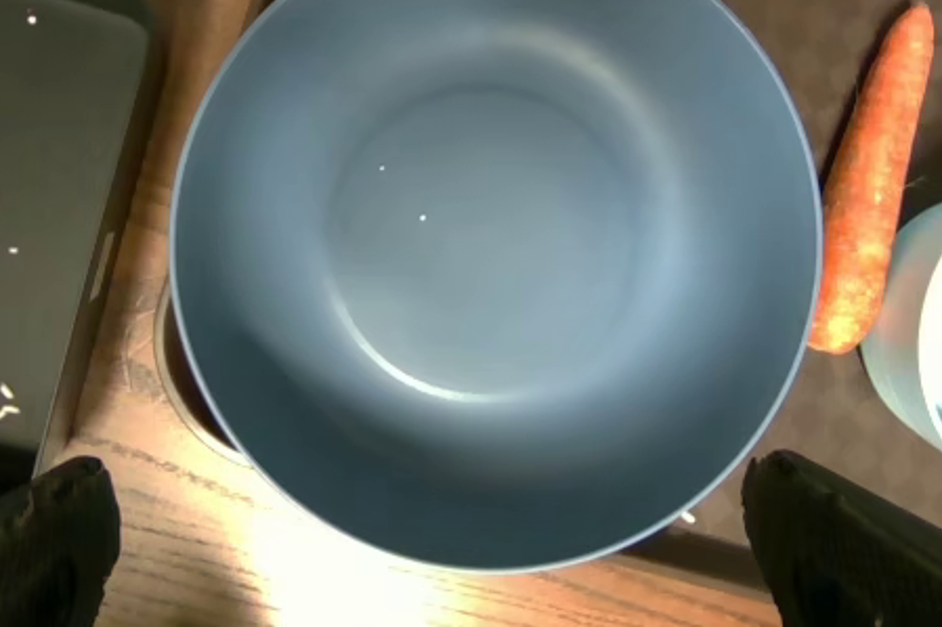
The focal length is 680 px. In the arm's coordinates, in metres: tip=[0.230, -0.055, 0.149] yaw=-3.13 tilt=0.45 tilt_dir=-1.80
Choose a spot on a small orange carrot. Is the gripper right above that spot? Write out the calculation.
Small orange carrot: at (867, 183)
Going straight down, the gripper lands at: (375, 332)
Gap right in the image ≈ 0.176 m
Gap up in the image ≈ 0.056 m
Image right, in the arm's axes = (cos(yaw), sin(yaw)) = (cos(-3.13), sin(-3.13)) = (-1.000, -0.012)
Image up, in the arm's axes = (-sin(yaw), cos(yaw)) = (0.012, -1.000)
Move = gap right · image right + gap up · image up = 0.176 · (-1.000, -0.012) + 0.056 · (0.012, -1.000) = (-0.175, -0.058) m
New position = tip + move = (0.230, -0.055) + (-0.175, -0.058) = (0.055, -0.113) m
Length of the move = √((-0.175)² + (-0.058)²) = 0.184 m
Lined up (within 0.02 m)? 0.184 ≥ 0.02, so no
